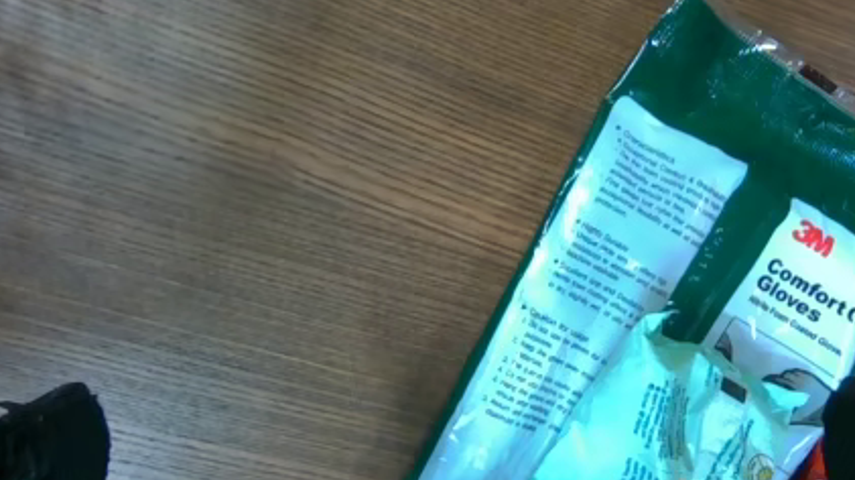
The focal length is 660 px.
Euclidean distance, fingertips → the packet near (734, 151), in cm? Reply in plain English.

The distance from the fingertips to the packet near (734, 151) is 16.6 cm.

